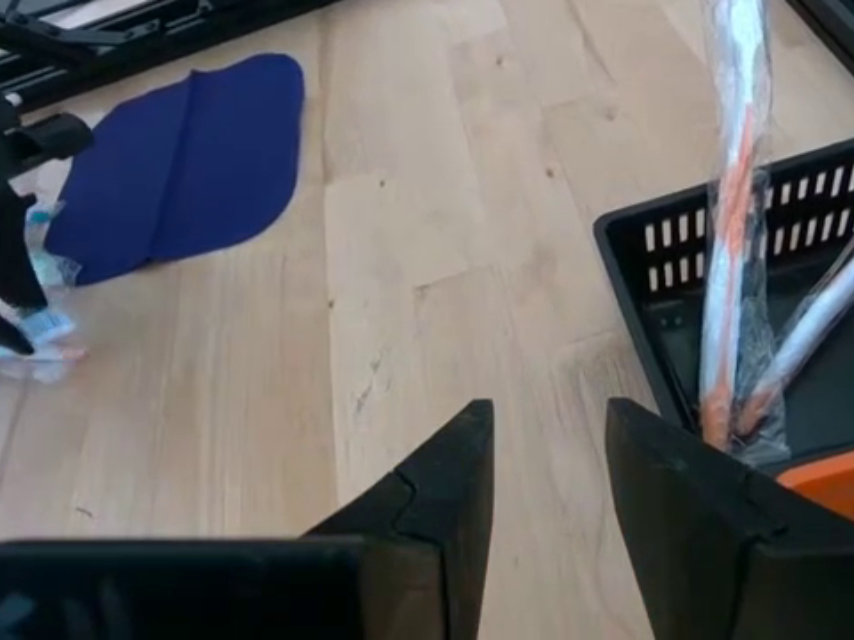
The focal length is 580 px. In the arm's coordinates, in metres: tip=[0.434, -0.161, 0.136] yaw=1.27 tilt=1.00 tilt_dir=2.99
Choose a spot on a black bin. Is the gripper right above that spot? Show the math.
Black bin: at (845, 338)
Where the gripper would land: (602, 574)
Error right in the picture ≈ 0.108 m
Error up in the picture ≈ 0.083 m
Picture right, in the arm's axes = (cos(yaw), sin(yaw)) = (cos(1.27), sin(1.27)) = (0.296, 0.955)
Picture up, in the arm's axes = (-sin(yaw), cos(yaw)) = (-0.955, 0.296)
Move = error right × picture right + error up × picture up = 0.108 × (0.296, 0.955) + 0.083 × (-0.955, 0.296) = (-0.047, 0.128) m
New position = tip + move = (0.434, -0.161) + (-0.047, 0.128) = (0.387, -0.033) m
Length of the move = √((-0.047)² + 0.128²) = 0.136 m
Lined up (within 0.02 m)? 0.136 ≥ 0.02, so no
